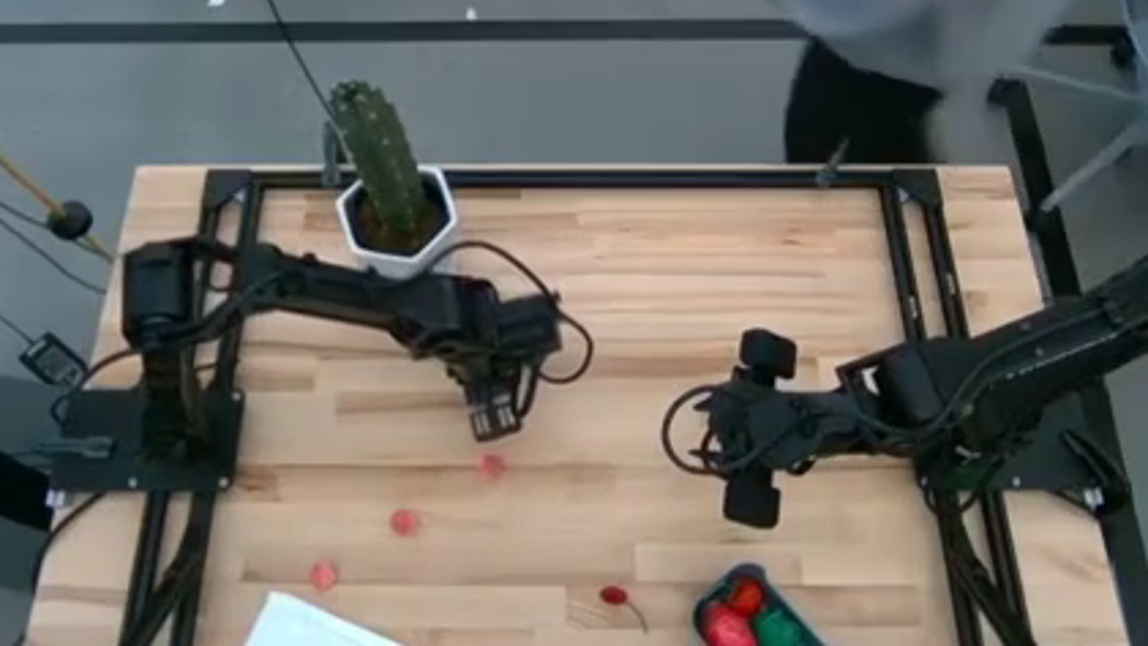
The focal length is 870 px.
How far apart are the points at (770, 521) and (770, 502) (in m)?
0.017
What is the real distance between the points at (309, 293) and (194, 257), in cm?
10.2
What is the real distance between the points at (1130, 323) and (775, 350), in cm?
29.7
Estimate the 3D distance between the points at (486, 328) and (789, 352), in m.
0.303
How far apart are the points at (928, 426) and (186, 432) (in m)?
0.722
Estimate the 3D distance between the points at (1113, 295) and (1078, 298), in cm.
2.4
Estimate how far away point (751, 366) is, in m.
0.849
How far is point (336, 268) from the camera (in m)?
0.763
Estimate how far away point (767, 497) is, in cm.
81.5
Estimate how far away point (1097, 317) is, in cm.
67.4
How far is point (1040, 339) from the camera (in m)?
0.685
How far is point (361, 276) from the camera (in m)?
0.779
